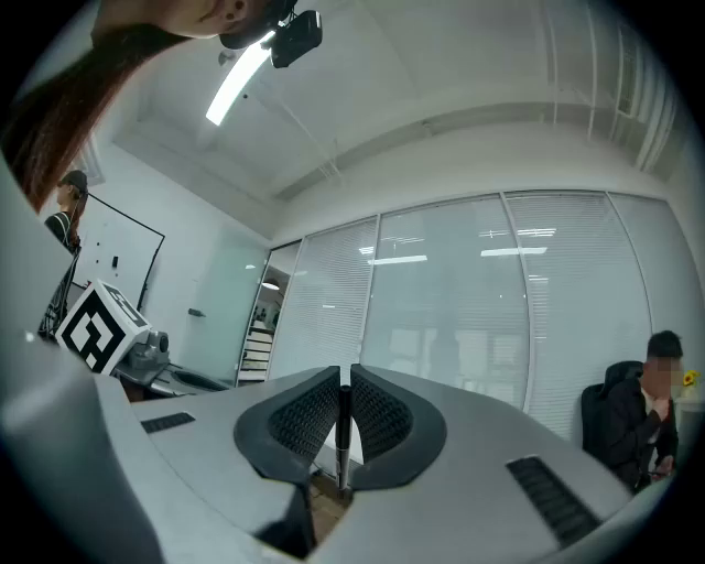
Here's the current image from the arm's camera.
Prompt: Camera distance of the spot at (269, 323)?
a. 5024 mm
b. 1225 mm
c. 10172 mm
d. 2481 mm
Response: d.

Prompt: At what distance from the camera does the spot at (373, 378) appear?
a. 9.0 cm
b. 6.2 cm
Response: a.

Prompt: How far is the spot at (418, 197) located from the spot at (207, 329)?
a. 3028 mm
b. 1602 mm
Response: a.

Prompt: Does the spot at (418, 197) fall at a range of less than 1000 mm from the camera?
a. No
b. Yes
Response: a.

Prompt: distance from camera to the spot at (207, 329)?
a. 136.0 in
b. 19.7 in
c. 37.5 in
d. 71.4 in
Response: d.

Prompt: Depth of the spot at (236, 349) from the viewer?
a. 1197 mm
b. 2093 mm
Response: b.

